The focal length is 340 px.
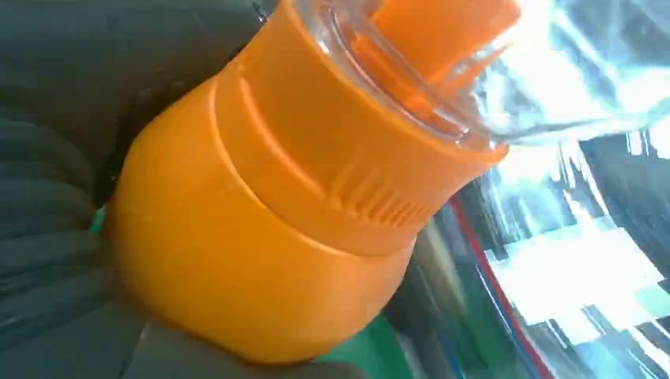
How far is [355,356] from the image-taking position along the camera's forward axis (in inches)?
24.79
